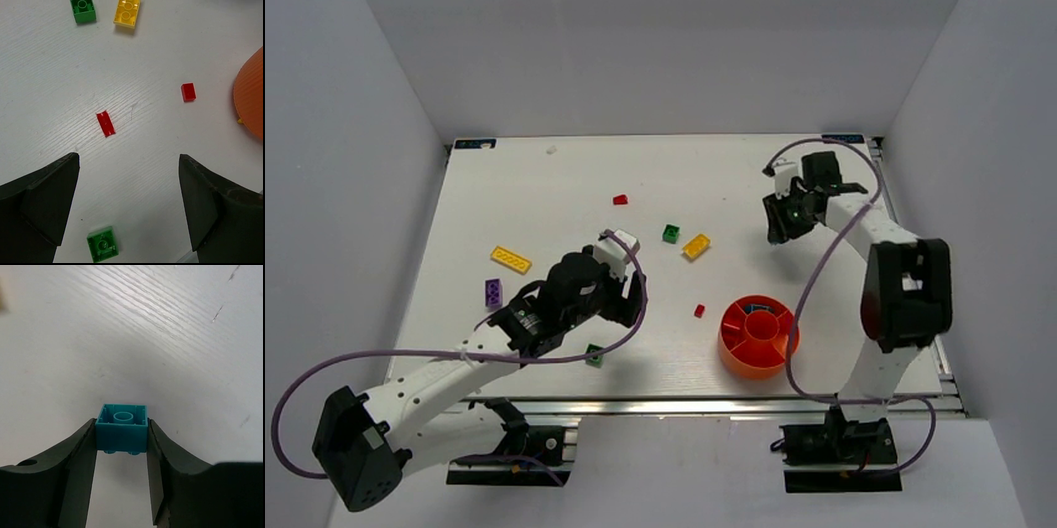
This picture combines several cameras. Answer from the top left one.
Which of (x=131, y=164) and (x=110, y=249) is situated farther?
(x=131, y=164)

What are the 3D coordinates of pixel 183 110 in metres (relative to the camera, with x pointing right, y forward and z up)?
(0.077, 0.317, 0.032)

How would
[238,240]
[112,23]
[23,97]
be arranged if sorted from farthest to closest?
[112,23], [23,97], [238,240]

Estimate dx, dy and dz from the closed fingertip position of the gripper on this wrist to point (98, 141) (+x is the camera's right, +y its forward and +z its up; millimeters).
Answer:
(-44, 152, 4)

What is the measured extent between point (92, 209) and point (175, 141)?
14.8 centimetres

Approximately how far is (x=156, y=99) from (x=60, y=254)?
24.6 cm

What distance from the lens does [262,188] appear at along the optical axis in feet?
1.001

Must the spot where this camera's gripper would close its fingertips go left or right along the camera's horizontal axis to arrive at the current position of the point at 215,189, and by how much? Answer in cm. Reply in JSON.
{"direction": "right", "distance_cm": 3.5}

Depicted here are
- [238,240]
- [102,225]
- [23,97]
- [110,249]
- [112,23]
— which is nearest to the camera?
[238,240]

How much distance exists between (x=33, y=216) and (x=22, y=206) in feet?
0.036

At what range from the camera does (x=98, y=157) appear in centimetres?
29.8

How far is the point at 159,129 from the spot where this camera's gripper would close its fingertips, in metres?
0.168

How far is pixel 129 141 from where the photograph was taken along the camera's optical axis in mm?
304

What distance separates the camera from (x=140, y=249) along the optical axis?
11.09 inches

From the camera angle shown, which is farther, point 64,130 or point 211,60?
point 211,60

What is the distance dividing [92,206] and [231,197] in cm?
24.4

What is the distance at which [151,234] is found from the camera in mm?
286

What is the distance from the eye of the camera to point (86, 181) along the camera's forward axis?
292 millimetres

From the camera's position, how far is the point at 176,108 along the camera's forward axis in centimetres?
31.6

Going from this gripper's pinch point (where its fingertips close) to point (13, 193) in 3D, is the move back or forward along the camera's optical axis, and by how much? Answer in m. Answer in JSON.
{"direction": "back", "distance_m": 0.071}

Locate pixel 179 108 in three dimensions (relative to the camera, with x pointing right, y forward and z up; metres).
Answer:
(0.071, 0.317, 0.034)

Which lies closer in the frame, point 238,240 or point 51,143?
point 238,240

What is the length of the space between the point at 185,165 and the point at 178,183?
185 mm

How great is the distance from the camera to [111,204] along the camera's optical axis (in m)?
0.289

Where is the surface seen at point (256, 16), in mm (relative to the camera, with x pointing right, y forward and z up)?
(207, 351, 191)

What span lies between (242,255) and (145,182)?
236 millimetres

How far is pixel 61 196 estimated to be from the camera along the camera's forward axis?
0.117 meters
